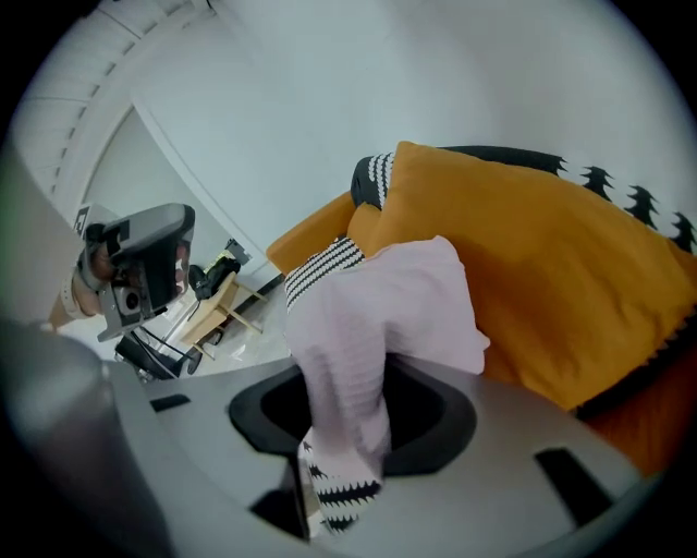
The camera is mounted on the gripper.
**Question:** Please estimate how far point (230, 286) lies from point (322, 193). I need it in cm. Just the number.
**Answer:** 114.0

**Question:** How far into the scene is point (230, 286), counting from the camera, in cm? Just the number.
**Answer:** 127.4

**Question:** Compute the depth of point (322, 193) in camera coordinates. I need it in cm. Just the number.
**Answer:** 123.7

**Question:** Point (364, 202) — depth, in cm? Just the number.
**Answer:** 73.3

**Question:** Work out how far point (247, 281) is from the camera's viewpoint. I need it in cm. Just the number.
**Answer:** 161.5

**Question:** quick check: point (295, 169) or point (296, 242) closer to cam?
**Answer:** point (296, 242)

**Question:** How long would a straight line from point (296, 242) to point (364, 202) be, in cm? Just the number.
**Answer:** 38.2

